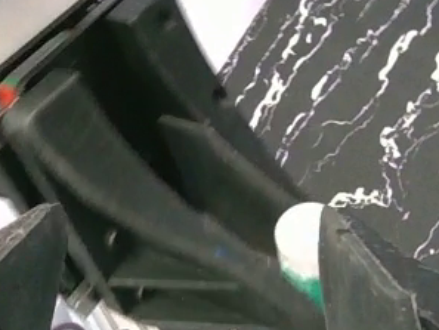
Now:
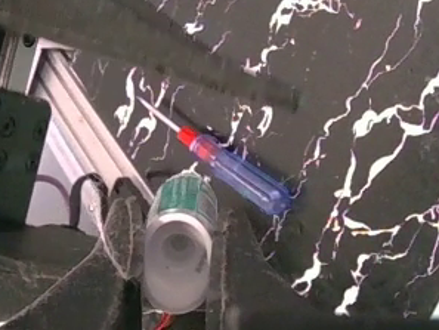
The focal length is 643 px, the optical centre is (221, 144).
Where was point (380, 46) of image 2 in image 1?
[425, 234]
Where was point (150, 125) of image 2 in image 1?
hidden
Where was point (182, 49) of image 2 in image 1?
moved
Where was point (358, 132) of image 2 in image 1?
hidden
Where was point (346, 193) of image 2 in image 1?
out of view
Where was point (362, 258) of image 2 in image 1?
out of view
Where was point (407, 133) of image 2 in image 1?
out of view
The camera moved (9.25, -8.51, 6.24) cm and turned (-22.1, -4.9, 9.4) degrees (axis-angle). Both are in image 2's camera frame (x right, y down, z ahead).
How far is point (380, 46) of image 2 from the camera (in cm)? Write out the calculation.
Match in image 1: (425, 234)
Lens distortion: small
With the camera's turn undone = (425, 234) rotated by (22.1, 4.9, -9.4) degrees = (487, -61)
Parallax in x = 487 - 380 = 107 px
Pixels from centre = 487 - 221 = 266 px
Depth = (focal length * move right - pixels from centre * move ahead) / parallax = (643 * 9.25 - 266 * 6.24) / 107 = (5947.75 - 1659.84) / 107 = 4287.91 / 107 = 40.1 cm
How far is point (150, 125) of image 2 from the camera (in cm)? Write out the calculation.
Match in image 1: hidden, so can't triangulate
Depth by eye: about 58.6 cm
